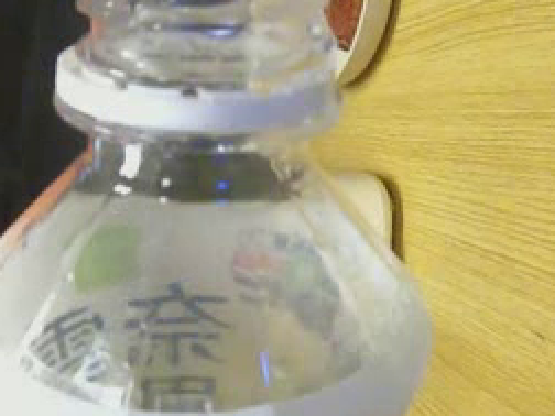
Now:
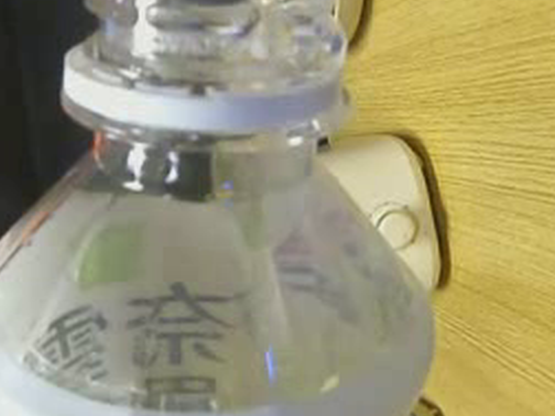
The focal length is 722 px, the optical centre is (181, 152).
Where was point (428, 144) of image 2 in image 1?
[405, 191]
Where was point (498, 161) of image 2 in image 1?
[469, 219]
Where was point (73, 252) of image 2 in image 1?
moved
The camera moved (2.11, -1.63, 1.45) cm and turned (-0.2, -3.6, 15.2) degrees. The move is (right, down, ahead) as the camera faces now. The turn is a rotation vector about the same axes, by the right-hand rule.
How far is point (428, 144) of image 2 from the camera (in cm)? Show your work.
Same point in image 1: (405, 191)
Lens distortion: too large to triangulate
Estimated depth ≈ 52.3 cm
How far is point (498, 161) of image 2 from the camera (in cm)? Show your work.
Same point in image 1: (469, 219)
Lens distortion: too large to triangulate
Estimated depth ≈ 43.3 cm
